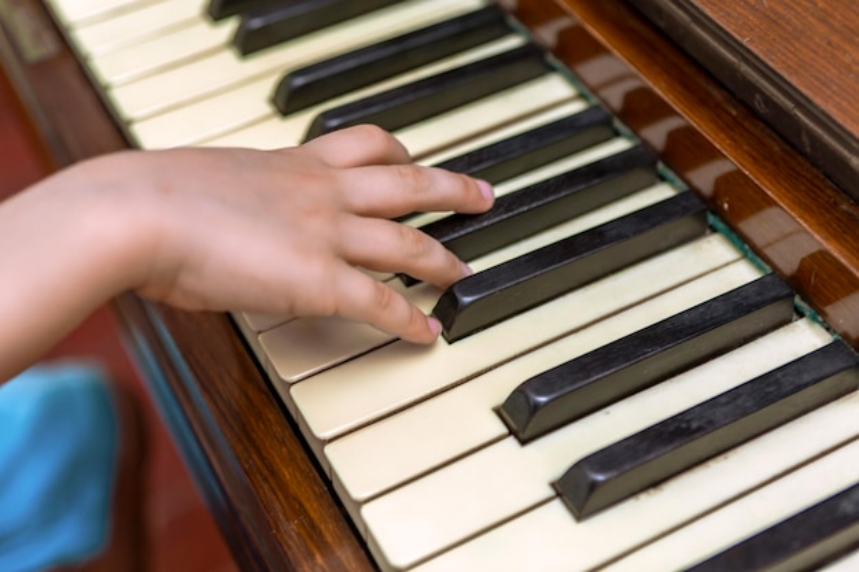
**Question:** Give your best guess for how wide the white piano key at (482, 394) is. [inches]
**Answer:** 0.8 in.

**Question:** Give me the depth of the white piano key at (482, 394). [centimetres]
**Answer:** 50.3 cm.

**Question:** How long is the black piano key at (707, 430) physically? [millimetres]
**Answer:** 92 mm.

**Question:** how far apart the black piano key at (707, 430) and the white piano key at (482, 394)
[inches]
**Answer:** 2.6 in.

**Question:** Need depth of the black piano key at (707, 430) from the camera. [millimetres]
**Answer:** 484 mm.

